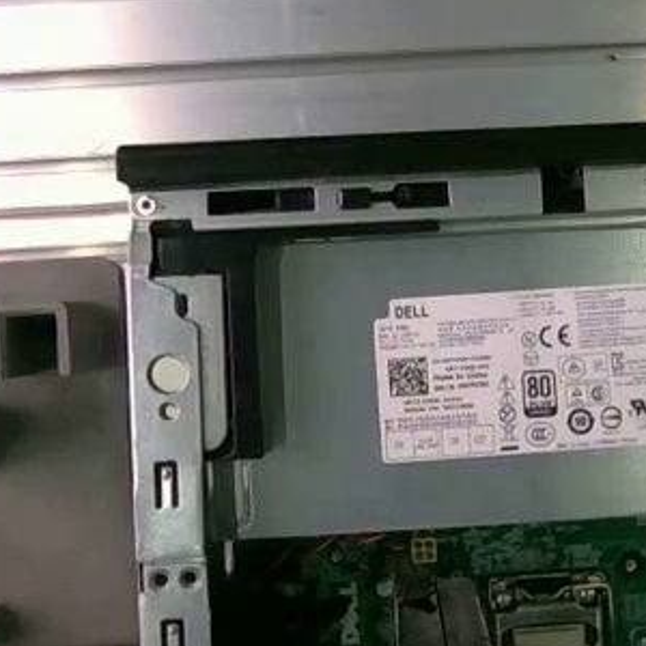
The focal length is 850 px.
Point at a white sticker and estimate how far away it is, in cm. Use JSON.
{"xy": [545, 369], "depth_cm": 22.3}
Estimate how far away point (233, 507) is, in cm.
21.9
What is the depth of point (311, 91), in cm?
38.4
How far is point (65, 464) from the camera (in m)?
0.37
